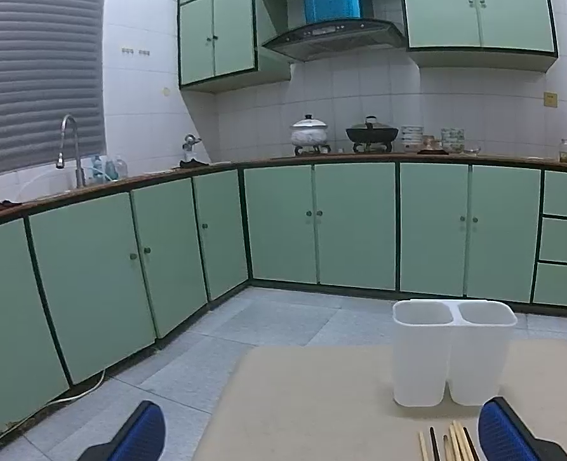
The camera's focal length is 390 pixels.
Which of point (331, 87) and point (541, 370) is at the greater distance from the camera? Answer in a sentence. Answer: Between point (331, 87) and point (541, 370), the object deeper in the scene is point (331, 87).
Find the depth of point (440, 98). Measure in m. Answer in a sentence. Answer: From the lens, point (440, 98) is about 2.22 meters away.
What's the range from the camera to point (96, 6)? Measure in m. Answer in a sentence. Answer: The distance from the camera to point (96, 6) is 1.90 meters.
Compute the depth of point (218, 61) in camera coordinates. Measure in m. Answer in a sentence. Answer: The picture puts point (218, 61) at a depth of 2.42 meters.
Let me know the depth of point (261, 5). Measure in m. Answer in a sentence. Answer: Measured from the camera, point (261, 5) is 2.28 meters away.
